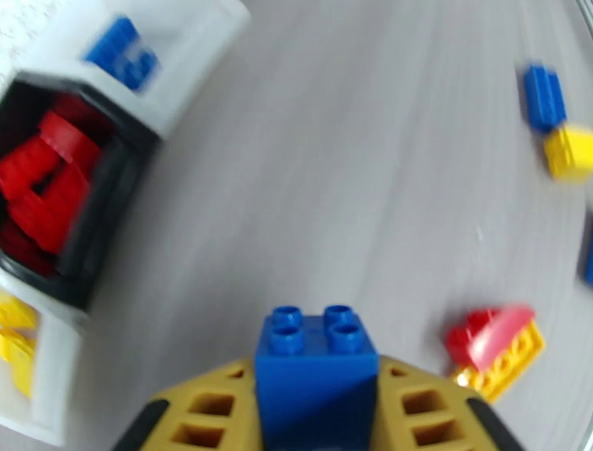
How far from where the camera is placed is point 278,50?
0.226 meters

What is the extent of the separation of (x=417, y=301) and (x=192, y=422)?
150 millimetres

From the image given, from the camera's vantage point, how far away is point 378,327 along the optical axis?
0.172m

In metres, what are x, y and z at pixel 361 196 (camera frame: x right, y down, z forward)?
(0.039, -0.017, 0.192)

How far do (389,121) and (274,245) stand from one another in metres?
0.111

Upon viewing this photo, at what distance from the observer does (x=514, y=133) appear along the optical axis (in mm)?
194

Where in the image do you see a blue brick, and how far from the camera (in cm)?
(317, 378), 7.0 cm

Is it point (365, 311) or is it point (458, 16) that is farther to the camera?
point (458, 16)

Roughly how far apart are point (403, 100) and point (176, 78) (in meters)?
0.155

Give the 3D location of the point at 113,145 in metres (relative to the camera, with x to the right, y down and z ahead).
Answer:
(-0.111, -0.047, 0.166)

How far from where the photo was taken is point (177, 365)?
0.175 meters

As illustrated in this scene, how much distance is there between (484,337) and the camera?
137 mm

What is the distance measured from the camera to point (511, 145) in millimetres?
192

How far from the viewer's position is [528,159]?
0.189 m

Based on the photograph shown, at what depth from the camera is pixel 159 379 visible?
0.568ft

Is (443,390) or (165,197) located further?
(165,197)

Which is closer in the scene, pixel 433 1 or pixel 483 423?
pixel 483 423

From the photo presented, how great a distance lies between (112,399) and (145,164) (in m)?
0.163
